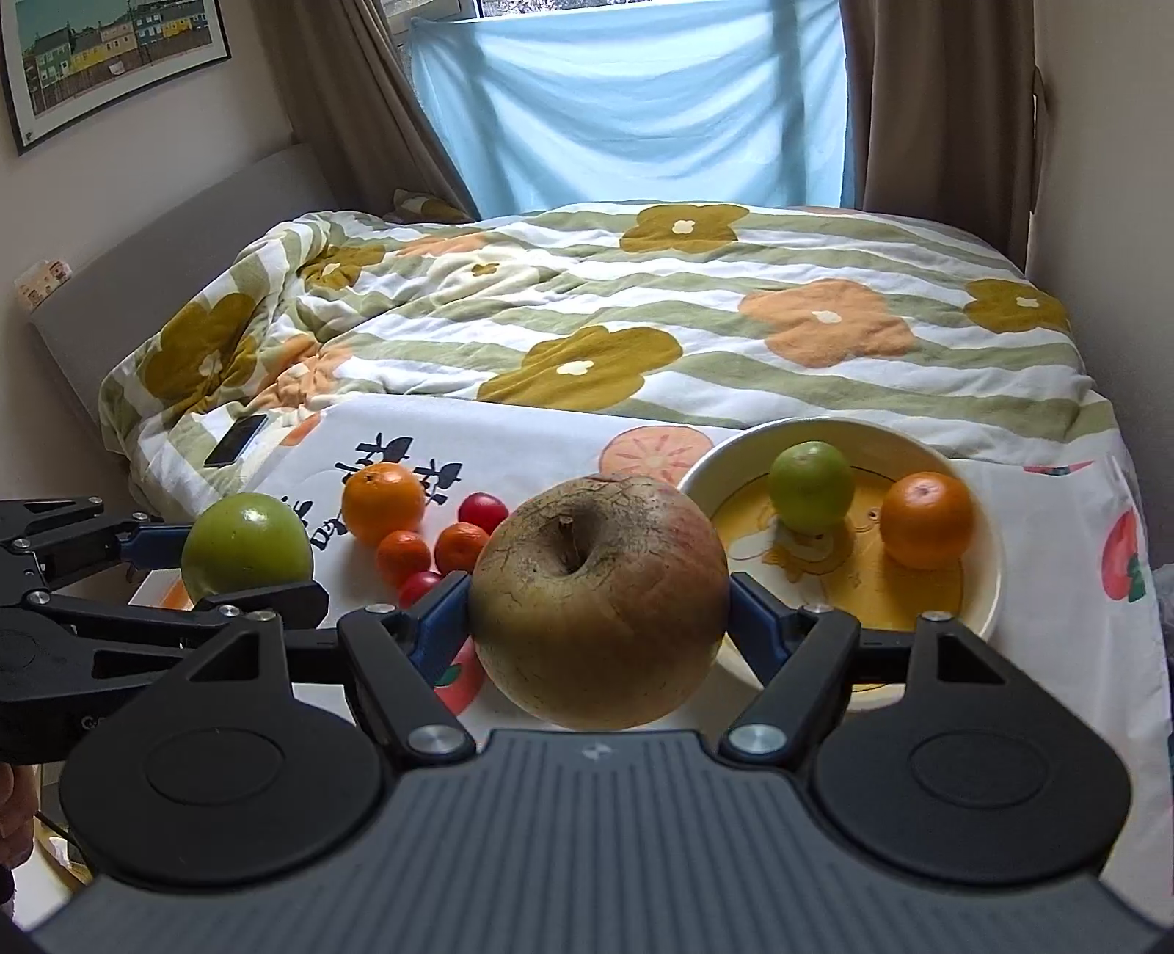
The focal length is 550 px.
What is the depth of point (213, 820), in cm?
3.5
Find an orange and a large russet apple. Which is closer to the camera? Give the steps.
Orange: pixel (385, 494), depth: about 34.6 cm
Large russet apple: pixel (601, 588), depth: about 10.9 cm
Compare the depths: 10.9 < 34.6
Answer: large russet apple
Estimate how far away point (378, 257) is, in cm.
125.7
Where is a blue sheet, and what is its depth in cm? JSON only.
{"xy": [687, 100], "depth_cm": 129.8}
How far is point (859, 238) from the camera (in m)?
0.983
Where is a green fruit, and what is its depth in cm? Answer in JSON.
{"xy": [246, 541], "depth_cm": 15.8}
